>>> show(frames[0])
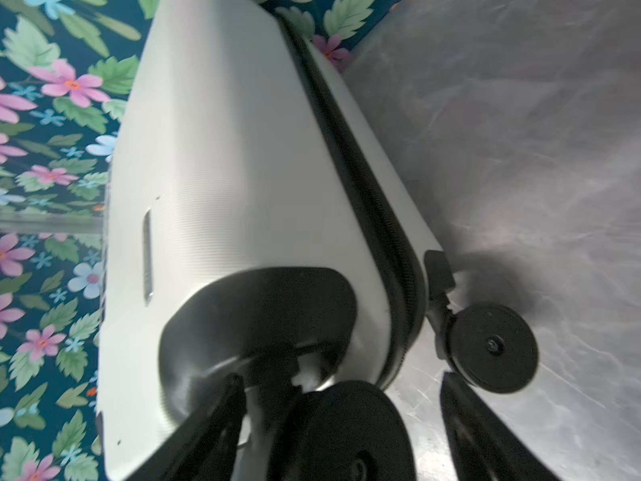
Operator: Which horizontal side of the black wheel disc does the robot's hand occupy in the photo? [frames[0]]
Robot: left
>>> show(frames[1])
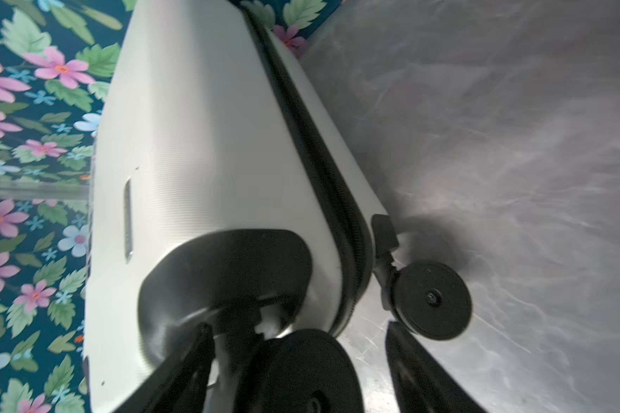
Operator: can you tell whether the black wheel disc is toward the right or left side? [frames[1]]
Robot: right
